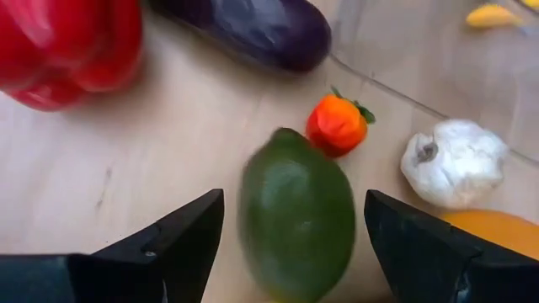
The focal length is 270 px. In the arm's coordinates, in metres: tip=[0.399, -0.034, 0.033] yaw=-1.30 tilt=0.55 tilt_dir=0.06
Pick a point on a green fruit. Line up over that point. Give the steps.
Green fruit: pixel (296, 219)
Going straight down, the gripper lands at: (297, 201)
Error right in the picture: about -0.002 m
Error up in the picture: about -0.006 m
Picture right, in the arm's axes = (cos(yaw), sin(yaw)) = (cos(-1.30), sin(-1.30)) = (0.267, -0.964)
Picture up, in the arm's axes = (-sin(yaw), cos(yaw)) = (0.964, 0.267)
Move = error right * picture right + error up * picture up = -0.002 * (0.267, -0.964) + (-0.006) * (0.964, 0.267) = (-0.006, 0.000) m
New position = tip + move = (0.399, -0.034) + (-0.006, 0.000) = (0.393, -0.034) m
Distance to move = sqrt((-0.006)^2 + 0.000^2) = 0.006 m
Lined up already (within 0.02 m)? 0.006 < 0.02, so yes
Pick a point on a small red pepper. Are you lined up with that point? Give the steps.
Small red pepper: pixel (339, 118)
Going straight down, the gripper lands at: (297, 201)
Error right in the picture: about 0.025 m
Error up in the picture: about 0.040 m
Picture right, in the arm's axes = (cos(yaw), sin(yaw)) = (cos(-1.30), sin(-1.30)) = (0.267, -0.964)
Picture up, in the arm's axes = (-sin(yaw), cos(yaw)) = (0.964, 0.267)
Move = error right * picture right + error up * picture up = 0.025 * (0.267, -0.964) + 0.040 * (0.964, 0.267) = (0.045, -0.013) m
New position = tip + move = (0.399, -0.034) + (0.045, -0.013) = (0.444, -0.047) m
Distance to move = sqrt(0.045^2 + (-0.013)^2) = 0.047 m
Lined up (within 0.02 m)? 0.047 >= 0.02, so no
